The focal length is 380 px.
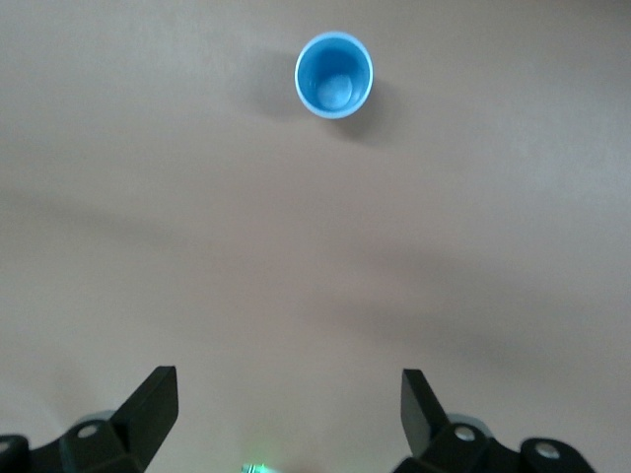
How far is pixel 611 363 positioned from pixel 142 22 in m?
0.776

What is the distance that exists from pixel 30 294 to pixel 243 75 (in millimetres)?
450

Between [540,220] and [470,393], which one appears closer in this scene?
[540,220]

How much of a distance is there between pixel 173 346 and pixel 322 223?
0.295 meters

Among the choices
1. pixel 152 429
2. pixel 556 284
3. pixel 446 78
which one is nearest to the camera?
pixel 152 429

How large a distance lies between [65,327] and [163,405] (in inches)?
21.72

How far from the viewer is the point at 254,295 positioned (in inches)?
21.39

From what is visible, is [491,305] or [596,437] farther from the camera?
[596,437]

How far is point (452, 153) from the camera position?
0.488 m

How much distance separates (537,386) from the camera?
55.1 centimetres

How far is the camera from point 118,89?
48.2cm

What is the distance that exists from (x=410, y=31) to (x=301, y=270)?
1.094 feet

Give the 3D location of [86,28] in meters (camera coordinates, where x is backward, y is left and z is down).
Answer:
(-0.466, 0.286, -0.259)

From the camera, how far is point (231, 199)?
1.682ft

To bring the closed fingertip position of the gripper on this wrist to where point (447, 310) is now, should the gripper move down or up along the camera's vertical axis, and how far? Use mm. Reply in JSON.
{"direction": "down", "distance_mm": 42}

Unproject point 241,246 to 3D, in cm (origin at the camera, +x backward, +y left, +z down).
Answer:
(-52.8, 10.6, 1.2)

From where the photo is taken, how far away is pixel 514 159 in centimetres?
48.4

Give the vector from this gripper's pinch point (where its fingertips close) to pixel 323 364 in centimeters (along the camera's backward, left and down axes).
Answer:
(-39.9, -1.9, 12.7)

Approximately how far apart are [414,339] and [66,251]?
514 mm

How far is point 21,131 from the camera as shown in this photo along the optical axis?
501 mm

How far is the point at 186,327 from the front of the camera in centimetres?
56.2

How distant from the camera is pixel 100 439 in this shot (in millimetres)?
103

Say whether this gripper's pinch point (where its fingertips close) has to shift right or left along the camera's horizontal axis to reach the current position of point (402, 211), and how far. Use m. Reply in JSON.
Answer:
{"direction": "right", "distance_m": 0.123}

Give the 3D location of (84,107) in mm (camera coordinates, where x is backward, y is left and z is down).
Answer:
(-490, 303, -169)

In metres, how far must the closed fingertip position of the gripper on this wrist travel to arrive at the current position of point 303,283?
0.371

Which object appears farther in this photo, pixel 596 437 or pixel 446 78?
pixel 596 437

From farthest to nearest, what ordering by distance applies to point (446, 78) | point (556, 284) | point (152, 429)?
point (556, 284) → point (446, 78) → point (152, 429)
